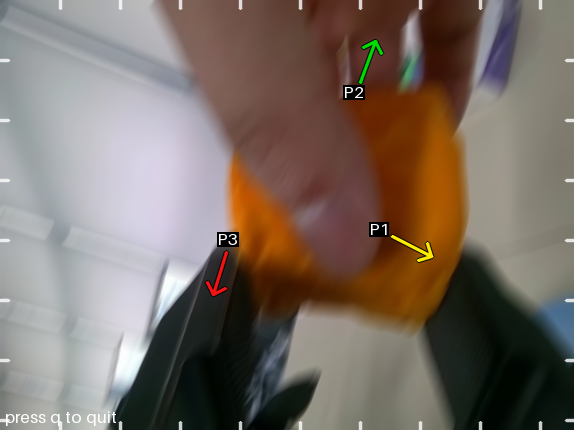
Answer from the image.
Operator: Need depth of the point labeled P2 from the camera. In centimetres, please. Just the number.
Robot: 10.0
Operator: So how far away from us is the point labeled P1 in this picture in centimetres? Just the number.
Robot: 6.8
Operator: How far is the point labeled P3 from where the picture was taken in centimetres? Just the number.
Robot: 6.7
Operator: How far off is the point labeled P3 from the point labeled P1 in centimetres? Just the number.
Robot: 4.3
